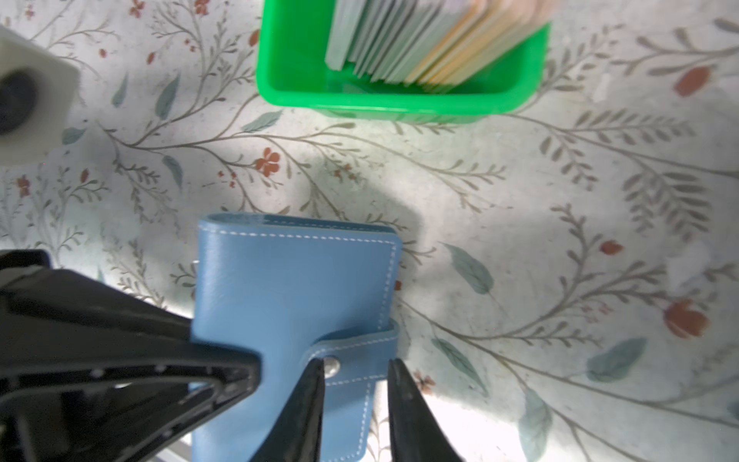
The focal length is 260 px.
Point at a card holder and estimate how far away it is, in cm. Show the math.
Pixel: (296, 280)
Edges: (191, 336), (396, 346)
Size in pixels = sqrt((396 - 191)**2 + (346 - 336)**2) = 205 px
Physical size ~ 7.6 cm
Depth = focal length * physical size / size in pixels = 260 * 7.6 / 205 = 9.6 cm
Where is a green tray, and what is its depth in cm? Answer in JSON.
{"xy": [296, 81], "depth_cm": 11.1}
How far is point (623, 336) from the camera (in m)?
0.100
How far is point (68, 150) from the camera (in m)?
0.202
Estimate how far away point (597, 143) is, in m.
0.101
